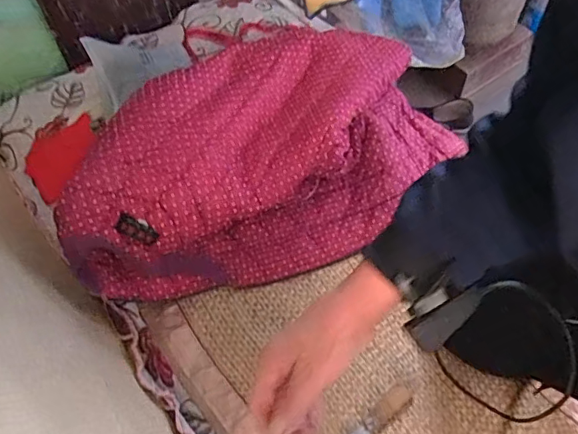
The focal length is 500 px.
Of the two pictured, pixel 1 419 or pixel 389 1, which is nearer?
pixel 1 419

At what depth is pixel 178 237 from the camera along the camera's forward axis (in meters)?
0.655

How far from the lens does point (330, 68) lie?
2.601 ft

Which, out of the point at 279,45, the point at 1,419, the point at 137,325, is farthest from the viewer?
the point at 279,45

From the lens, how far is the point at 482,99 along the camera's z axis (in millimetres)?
1430

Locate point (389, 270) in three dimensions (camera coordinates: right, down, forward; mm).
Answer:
(81, 43, 409)

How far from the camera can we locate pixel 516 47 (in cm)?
137.0

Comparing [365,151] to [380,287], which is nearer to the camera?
[380,287]

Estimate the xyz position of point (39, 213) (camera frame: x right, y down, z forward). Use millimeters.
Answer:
(-393, -7, 795)

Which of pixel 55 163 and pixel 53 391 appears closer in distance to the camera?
pixel 53 391

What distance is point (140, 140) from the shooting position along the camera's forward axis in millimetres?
656

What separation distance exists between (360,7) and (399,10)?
3.38 inches

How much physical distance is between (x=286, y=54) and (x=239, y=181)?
0.784 ft

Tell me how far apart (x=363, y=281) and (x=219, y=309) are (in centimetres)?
34.4

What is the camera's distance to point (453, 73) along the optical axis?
4.335 ft

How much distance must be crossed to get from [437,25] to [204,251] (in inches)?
30.23

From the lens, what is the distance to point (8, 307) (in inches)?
20.62

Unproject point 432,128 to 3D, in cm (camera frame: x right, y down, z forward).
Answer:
(25.5, -15.8, 89.0)

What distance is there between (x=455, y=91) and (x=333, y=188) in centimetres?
75.3

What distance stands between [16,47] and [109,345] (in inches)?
22.27

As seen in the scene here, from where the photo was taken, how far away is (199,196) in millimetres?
658

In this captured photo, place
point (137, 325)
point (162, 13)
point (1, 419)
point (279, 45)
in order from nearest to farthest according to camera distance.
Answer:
point (1, 419), point (137, 325), point (279, 45), point (162, 13)

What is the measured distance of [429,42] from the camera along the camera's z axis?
1128 mm
